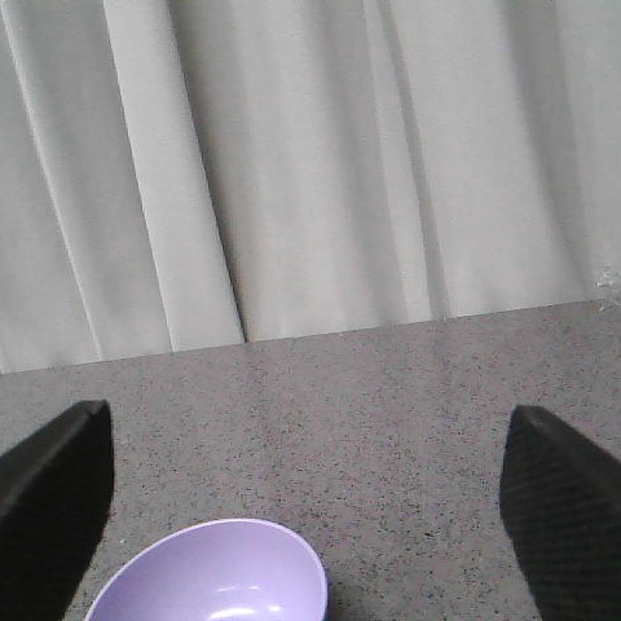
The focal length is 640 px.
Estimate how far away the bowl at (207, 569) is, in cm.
38.7
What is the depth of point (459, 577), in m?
0.41
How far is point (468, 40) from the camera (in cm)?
68.5
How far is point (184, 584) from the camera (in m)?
0.40
